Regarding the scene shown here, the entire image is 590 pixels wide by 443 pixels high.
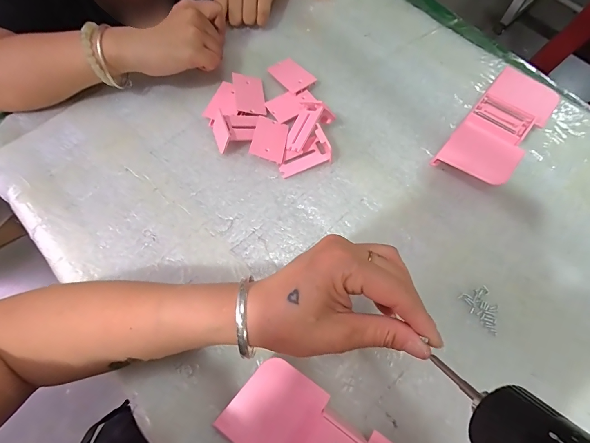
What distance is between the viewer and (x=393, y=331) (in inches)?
7.52

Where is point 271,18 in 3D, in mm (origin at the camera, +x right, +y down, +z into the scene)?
(-32, -279, 439)

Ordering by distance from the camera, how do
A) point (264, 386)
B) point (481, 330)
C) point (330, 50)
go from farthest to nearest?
1. point (330, 50)
2. point (481, 330)
3. point (264, 386)

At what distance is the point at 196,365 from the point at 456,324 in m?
0.24

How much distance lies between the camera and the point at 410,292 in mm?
188

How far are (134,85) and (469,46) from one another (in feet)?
1.45

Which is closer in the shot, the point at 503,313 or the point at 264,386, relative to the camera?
the point at 264,386

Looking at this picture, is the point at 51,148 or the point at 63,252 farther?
the point at 51,148

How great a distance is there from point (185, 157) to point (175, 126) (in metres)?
0.05

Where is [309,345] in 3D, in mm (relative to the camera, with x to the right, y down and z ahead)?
(8, 72, 185)

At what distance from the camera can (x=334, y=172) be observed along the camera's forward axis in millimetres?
357

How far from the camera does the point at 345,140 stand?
0.37 metres

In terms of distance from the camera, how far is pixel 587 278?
0.32 meters

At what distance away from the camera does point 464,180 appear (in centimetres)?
35.3

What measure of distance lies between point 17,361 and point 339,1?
0.54 metres

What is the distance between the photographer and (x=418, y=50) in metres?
0.43

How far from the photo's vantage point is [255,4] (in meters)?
0.41

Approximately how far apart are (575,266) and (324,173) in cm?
27.2

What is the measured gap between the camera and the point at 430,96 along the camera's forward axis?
1.302 feet

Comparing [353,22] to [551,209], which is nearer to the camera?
[551,209]

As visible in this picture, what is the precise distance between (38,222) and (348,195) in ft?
1.06

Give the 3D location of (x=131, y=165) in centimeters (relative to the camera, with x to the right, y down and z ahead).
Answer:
(-17.9, -6.2, 35.1)

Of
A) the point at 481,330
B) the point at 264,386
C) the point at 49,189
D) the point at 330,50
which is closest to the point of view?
the point at 264,386
